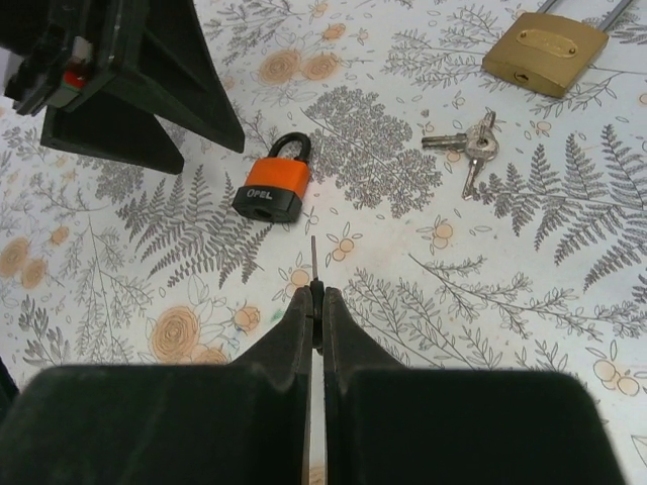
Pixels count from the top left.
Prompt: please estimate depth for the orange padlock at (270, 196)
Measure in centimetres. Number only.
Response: 26.1

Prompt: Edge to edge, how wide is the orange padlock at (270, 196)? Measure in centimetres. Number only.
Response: 4.0

